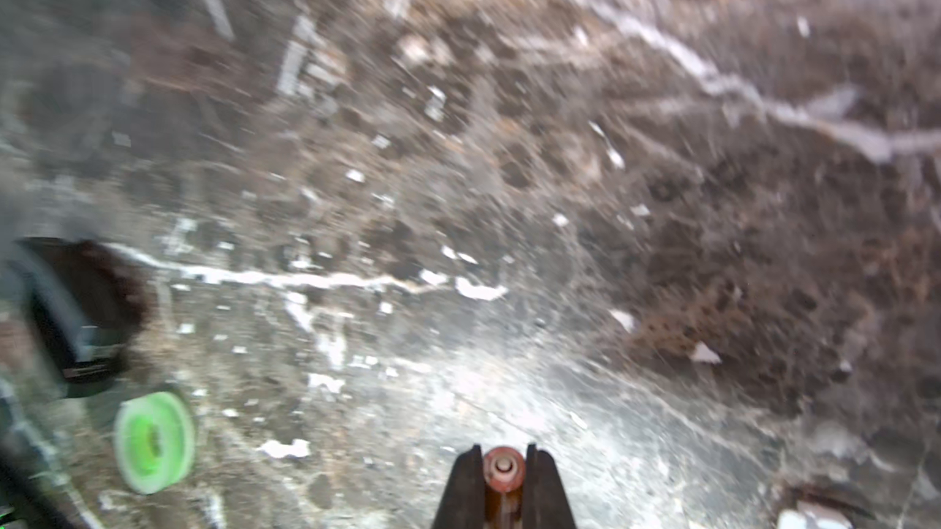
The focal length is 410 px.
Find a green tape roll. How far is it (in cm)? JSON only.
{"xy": [154, 421], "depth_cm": 23.9}
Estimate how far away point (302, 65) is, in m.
0.207
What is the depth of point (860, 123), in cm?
12.5
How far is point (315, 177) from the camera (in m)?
0.204
